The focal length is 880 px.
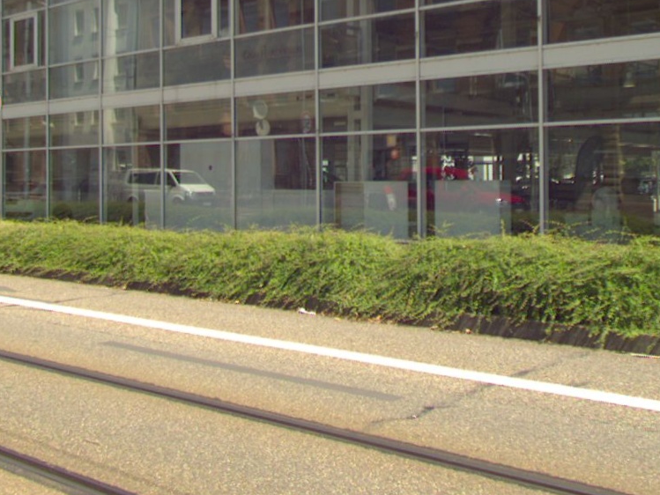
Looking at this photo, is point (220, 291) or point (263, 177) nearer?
point (220, 291)

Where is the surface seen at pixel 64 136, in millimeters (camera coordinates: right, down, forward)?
(-6990, -2849, 22605)

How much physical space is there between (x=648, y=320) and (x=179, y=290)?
5694 millimetres

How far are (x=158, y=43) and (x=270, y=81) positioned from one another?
11.9ft

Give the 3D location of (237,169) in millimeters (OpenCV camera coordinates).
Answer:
(-1853, -1504, 17263)

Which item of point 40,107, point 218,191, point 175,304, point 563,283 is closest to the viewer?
point 563,283

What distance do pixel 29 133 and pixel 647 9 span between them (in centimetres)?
1874

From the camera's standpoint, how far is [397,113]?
59.0 ft

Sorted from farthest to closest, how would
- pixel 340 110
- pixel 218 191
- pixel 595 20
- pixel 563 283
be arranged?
1. pixel 595 20
2. pixel 218 191
3. pixel 340 110
4. pixel 563 283

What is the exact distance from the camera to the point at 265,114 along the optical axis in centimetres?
1823

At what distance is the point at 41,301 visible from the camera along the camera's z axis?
10.6 meters

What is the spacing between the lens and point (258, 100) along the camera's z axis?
58.4 feet

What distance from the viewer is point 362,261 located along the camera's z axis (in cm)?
985

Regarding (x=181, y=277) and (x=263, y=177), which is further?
(x=263, y=177)

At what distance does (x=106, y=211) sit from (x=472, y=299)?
17.9 metres

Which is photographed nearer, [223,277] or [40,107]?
[223,277]

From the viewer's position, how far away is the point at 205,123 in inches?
761

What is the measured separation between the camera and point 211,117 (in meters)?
19.2

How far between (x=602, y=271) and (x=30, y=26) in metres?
21.9

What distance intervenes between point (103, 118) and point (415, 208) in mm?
8255

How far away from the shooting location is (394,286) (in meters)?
9.38

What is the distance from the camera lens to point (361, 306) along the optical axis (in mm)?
9315

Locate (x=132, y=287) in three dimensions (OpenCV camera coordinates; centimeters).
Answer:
(-262, 51, 1161)
